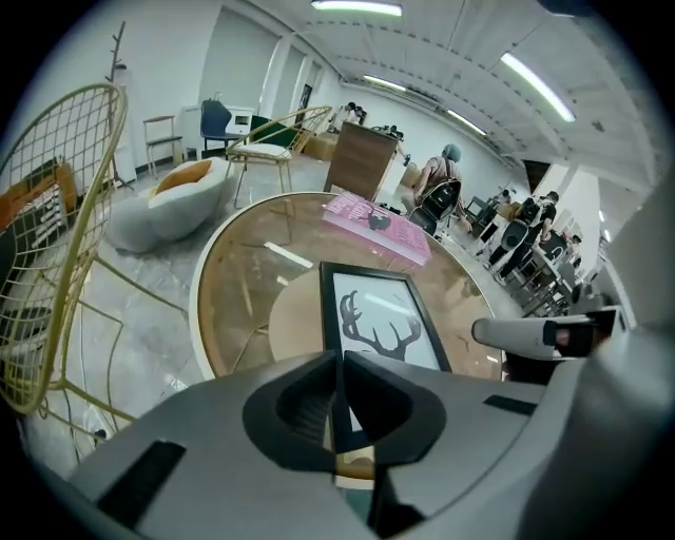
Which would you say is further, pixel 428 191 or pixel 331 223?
pixel 428 191

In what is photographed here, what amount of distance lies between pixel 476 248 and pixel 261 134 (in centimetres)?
459.9

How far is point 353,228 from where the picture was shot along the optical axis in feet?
0.958

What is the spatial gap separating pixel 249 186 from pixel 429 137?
520.0 centimetres

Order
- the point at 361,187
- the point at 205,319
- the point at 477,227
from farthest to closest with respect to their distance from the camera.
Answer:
the point at 477,227, the point at 361,187, the point at 205,319

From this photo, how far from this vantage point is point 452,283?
0.372 m

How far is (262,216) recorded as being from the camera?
28.4 cm

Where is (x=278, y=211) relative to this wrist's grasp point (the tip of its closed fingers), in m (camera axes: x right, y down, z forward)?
(-0.134, -0.180, 0.205)

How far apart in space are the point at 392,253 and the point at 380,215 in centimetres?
10.9

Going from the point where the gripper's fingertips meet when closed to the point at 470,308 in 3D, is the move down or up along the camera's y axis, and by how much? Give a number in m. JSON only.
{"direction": "down", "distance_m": 0.038}

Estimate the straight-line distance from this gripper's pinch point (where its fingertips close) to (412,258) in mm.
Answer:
242

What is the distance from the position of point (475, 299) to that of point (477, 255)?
107.87 inches

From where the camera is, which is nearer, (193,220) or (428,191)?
(193,220)

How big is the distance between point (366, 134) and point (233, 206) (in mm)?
1145

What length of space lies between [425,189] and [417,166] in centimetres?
403.0

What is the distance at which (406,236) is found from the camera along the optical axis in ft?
1.052

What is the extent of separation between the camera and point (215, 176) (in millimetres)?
623

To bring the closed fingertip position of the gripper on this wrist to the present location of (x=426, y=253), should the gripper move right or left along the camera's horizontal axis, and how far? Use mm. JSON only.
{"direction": "right", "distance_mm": 171}

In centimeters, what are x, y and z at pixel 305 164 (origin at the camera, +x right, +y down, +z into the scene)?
(-58.6, -191.1, 250.0)

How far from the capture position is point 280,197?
13.18 inches

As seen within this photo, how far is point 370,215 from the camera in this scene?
13.20 inches

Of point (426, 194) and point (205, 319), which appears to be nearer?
point (205, 319)

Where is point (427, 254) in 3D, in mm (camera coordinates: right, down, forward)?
(181, -33, 299)

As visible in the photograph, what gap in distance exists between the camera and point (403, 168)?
8.062 ft

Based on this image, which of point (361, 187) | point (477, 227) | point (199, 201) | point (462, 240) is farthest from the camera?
point (477, 227)

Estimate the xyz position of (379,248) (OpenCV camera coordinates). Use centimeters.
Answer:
(8.0, -4.5, 30.5)

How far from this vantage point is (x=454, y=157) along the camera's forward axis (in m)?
1.177
